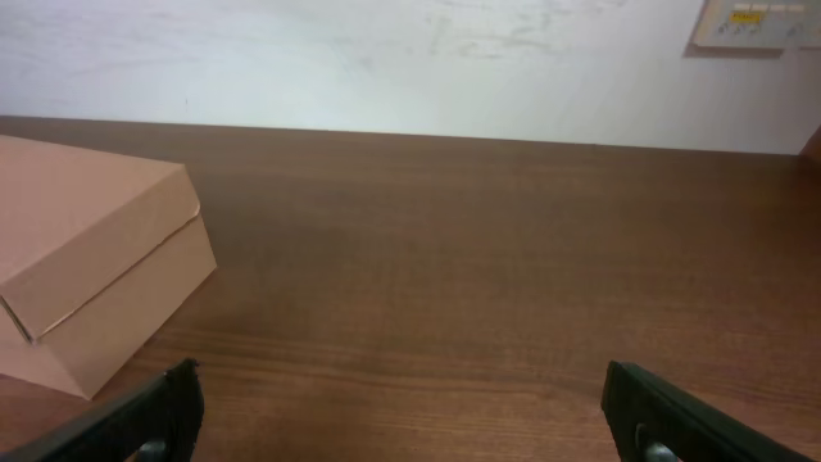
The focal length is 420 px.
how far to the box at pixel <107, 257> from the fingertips 24.1 cm
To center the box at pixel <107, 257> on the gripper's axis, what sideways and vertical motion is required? 18.3 cm to the left; 4.8 cm down
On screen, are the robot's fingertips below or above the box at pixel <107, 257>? below
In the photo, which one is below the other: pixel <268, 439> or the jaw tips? pixel <268, 439>
